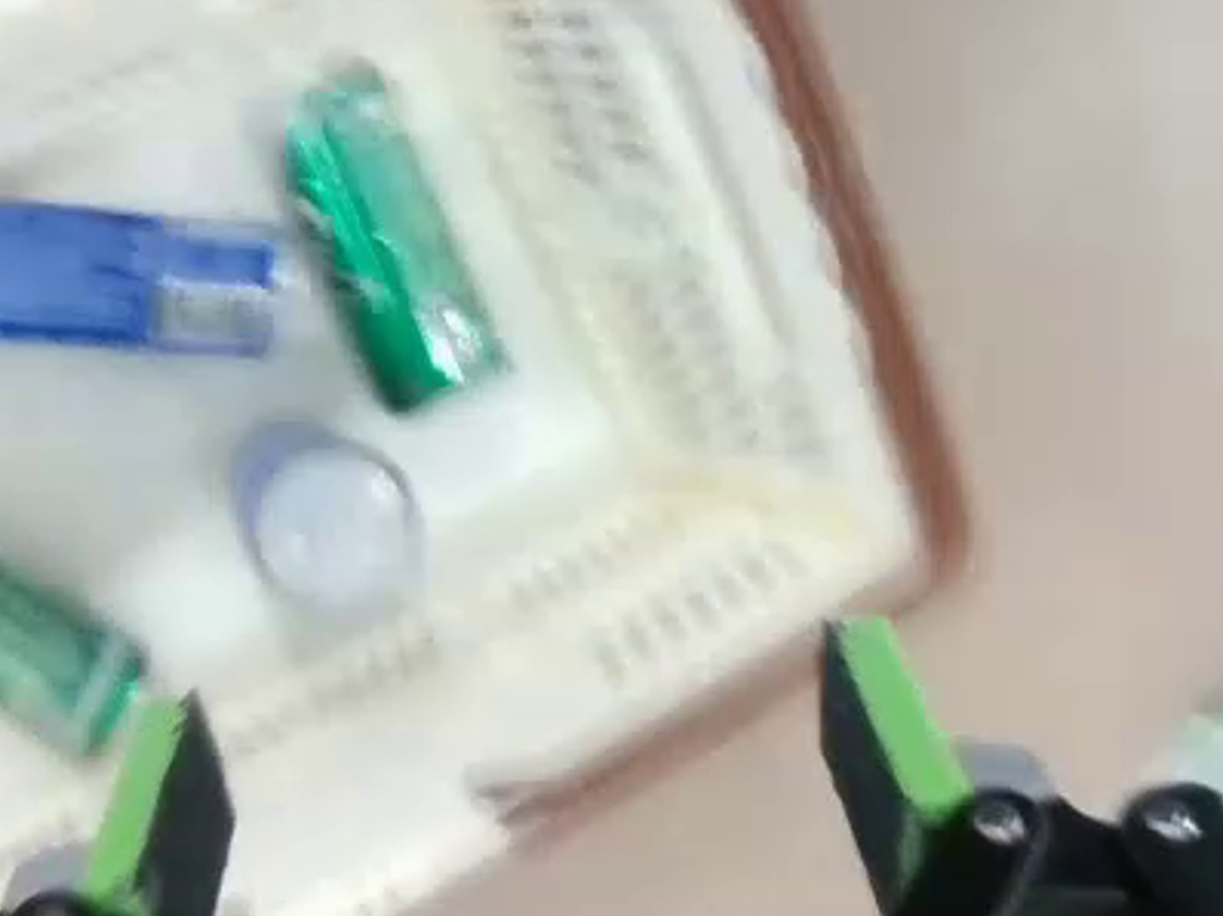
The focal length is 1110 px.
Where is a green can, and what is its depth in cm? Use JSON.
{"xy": [394, 244], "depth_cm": 40.4}
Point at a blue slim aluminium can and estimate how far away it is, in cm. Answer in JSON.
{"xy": [99, 275], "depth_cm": 38.1}
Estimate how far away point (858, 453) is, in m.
0.292
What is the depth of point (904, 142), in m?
0.548
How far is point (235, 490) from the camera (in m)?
0.431
